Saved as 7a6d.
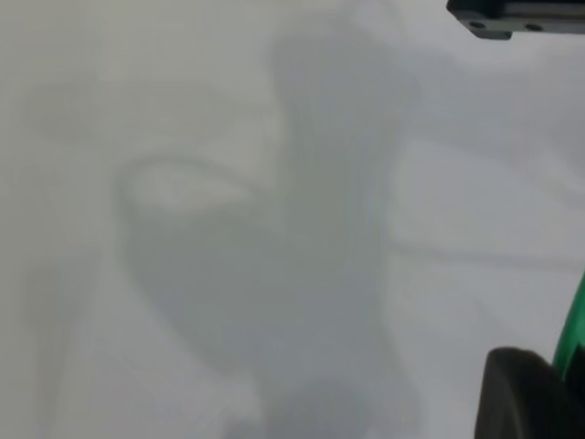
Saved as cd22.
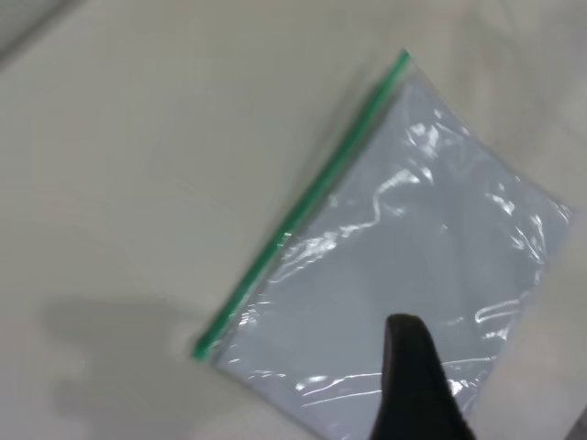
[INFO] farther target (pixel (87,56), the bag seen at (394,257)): The bag seen at (394,257).
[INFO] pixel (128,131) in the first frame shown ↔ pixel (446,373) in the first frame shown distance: 15.0 cm.
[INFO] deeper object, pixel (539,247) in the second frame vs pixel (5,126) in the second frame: Pixel (539,247) in the second frame.
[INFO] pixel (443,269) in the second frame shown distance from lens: 51.6 cm.
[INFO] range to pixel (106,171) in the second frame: 44.3 cm.
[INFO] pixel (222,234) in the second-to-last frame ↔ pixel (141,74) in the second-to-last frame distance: 7.0 cm.
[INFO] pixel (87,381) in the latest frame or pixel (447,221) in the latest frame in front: Pixel (87,381) in the latest frame.
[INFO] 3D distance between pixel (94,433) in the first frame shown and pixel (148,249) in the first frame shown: 6.8 cm.
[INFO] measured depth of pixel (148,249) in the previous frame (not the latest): 26.9 cm.
